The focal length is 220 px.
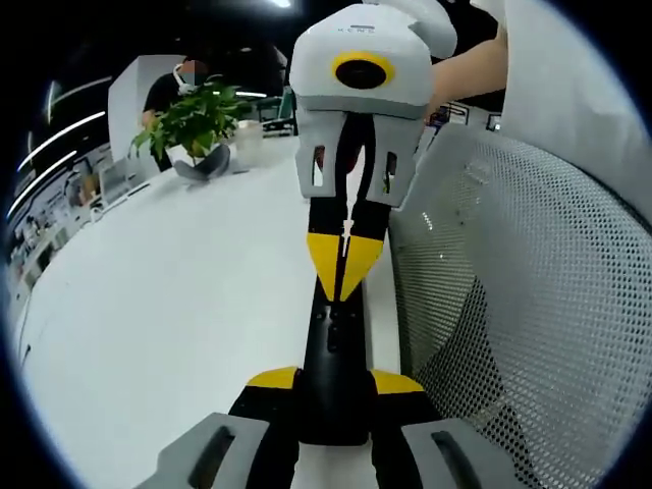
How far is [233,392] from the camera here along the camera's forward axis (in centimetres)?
11.0

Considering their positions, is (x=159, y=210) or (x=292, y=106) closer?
(x=159, y=210)

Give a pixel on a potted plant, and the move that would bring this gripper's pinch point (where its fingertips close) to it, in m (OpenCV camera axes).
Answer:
[194,127], offset (-0.395, -0.427, 0.286)

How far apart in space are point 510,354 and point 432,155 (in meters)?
0.242

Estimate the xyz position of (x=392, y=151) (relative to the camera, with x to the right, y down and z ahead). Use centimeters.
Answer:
(3.4, -6.9, 11.6)

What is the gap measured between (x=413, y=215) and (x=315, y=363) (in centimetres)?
20.1

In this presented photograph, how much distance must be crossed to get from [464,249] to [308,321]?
145 mm

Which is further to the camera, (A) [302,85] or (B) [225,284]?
(B) [225,284]

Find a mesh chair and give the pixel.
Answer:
[520, 306]

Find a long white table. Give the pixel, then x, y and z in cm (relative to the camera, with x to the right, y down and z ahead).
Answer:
[173,295], at (-16.6, 3.3, 17.1)

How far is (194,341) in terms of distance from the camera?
5.34 inches

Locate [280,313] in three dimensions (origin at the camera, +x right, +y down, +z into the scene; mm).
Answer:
(-45, 40, 165)

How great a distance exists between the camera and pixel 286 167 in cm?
53.3

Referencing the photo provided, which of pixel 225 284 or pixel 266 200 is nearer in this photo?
pixel 225 284

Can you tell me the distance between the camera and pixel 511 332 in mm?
101

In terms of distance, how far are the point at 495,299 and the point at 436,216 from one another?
0.374 feet

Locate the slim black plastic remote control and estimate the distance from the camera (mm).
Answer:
(333, 357), 121 mm

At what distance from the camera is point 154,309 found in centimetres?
15.5

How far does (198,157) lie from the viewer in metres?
0.483

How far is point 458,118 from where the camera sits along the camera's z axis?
136.09 inches

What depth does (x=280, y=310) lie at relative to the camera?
0.548 feet
